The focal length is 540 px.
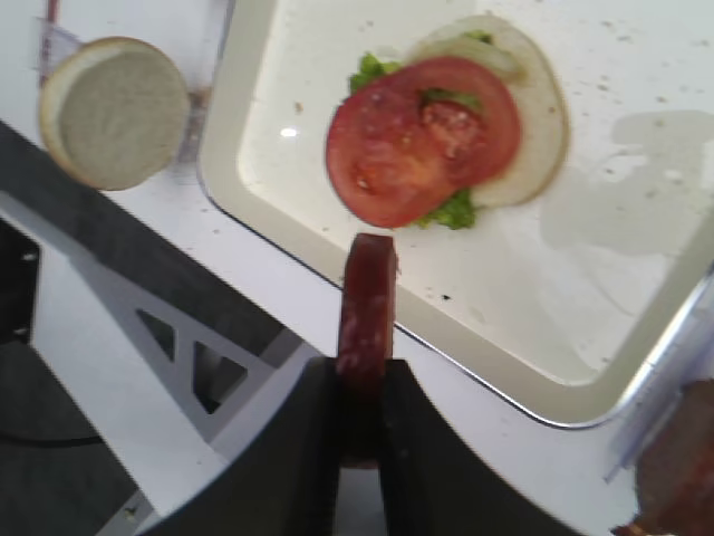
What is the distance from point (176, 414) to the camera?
1.583ft

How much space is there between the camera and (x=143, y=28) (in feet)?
1.155

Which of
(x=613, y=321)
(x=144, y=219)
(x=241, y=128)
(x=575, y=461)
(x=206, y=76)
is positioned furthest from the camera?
(x=144, y=219)

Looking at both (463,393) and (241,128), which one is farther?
(241,128)

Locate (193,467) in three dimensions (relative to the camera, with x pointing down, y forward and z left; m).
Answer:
(0.205, 0.521, 0.158)

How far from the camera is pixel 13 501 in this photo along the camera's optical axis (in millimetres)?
2218

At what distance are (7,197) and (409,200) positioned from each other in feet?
1.190

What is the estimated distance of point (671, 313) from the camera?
23.0 centimetres

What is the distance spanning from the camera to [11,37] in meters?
0.415

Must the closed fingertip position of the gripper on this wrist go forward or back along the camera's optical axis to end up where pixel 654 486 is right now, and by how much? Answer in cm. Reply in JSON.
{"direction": "forward", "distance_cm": 8.4}

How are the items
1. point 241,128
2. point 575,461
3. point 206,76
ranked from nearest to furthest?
point 575,461, point 206,76, point 241,128

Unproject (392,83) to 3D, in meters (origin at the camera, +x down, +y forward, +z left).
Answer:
(-0.072, 0.234, -0.014)

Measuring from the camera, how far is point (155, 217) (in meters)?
0.385

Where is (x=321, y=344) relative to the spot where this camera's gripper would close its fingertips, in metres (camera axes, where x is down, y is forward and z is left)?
(0.025, 0.217, 0.024)

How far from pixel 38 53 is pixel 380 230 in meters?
0.298

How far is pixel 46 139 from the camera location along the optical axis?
11.04 inches

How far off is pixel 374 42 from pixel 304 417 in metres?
0.230

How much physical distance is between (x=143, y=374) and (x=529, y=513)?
1.467ft

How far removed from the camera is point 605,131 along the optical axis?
236 millimetres

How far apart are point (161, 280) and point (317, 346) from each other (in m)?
1.212

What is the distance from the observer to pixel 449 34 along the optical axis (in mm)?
248

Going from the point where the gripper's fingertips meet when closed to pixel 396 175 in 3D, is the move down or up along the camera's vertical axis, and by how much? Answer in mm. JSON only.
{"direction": "up", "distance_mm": 68}

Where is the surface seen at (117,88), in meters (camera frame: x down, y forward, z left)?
(-0.087, 0.294, 0.130)

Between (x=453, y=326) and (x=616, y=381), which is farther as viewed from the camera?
(x=453, y=326)

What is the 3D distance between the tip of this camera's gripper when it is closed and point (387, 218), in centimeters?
15.0

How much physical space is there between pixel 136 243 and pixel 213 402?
1042 mm
